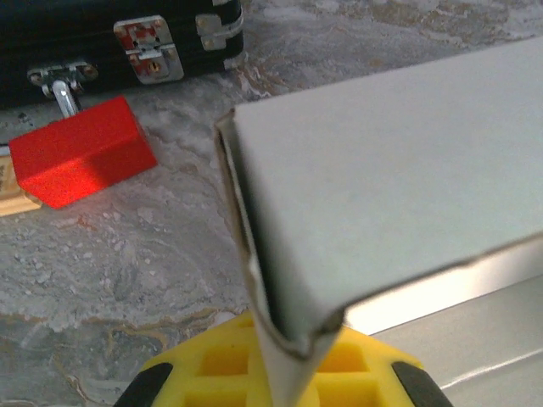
Operator: Tell me the distance from the viewpoint to point [176, 274].
Robot: Roughly 0.164 m
Operator: Tell me the distance from the viewpoint to point [125, 153].
Robot: Roughly 0.169 m
Operator: Tell me the distance from the viewpoint to point [252, 17].
Robot: Roughly 0.241 m
Operator: Tell me the distance from the viewpoint to point [181, 153].
Robot: Roughly 0.194 m
Operator: Tell me the distance from the viewpoint to point [197, 142].
Robot: Roughly 0.196 m
Operator: Tell me the distance from the viewpoint to point [196, 78].
Robot: Roughly 0.217 m
Operator: Measure how far point [140, 281] and point [197, 142] are from each other.
Robot: Roughly 0.084 m
Operator: Quick one: depth of point [140, 281]?
Robot: Roughly 0.163 m
